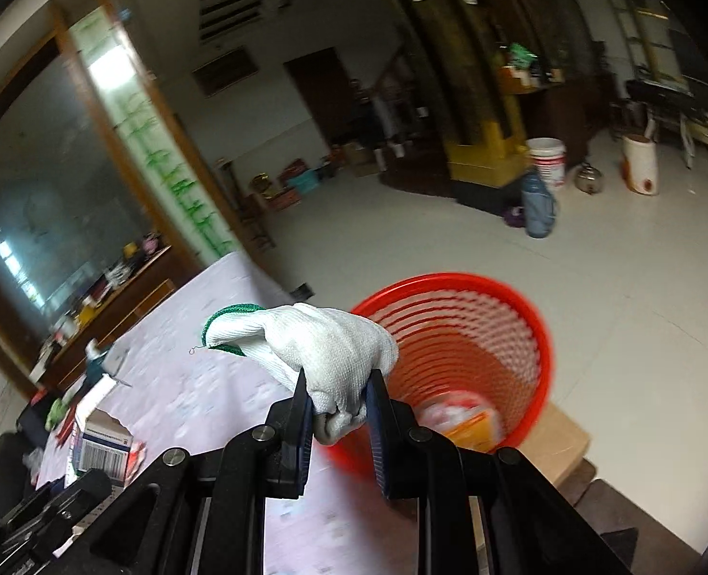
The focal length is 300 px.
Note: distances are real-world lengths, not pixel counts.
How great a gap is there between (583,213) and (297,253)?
2308 millimetres

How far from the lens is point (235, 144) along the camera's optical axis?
12.773 ft

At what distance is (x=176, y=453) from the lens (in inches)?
2.34

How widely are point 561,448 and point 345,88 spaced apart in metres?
5.307

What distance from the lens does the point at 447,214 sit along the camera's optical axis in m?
2.061

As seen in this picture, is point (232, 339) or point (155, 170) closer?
point (232, 339)

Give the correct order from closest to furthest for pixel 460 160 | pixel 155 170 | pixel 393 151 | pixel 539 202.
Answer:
pixel 155 170 < pixel 539 202 < pixel 460 160 < pixel 393 151

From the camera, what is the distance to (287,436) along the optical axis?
2.95 inches

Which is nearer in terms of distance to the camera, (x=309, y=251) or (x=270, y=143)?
(x=309, y=251)

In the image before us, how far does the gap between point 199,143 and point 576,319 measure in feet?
15.775

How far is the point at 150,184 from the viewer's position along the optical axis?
1.009m

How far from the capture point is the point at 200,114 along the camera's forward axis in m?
3.474

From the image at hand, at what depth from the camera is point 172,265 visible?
1.099m

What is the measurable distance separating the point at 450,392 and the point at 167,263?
3.963 ft

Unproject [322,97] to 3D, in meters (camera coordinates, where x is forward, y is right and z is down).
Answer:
(4.129, -0.467, -3.155)

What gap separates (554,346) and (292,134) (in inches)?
180.27

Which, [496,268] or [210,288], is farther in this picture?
[496,268]

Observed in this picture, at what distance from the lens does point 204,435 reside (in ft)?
0.935

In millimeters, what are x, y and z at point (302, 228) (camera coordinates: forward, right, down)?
(3072, -547, -634)

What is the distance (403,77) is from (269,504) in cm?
351.2

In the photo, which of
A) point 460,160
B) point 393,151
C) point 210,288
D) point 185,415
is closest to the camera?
point 185,415

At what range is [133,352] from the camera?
0.599 metres

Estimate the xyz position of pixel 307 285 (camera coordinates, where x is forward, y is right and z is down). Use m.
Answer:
(2.075, -0.326, -0.012)
